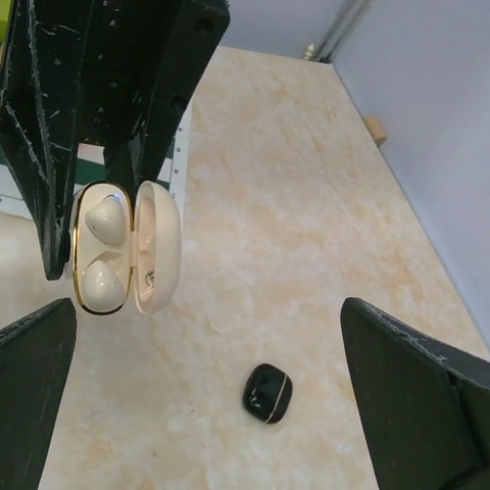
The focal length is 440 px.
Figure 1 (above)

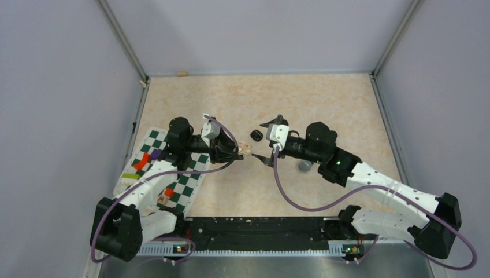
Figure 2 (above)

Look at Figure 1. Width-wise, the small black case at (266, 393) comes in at 2 inches.
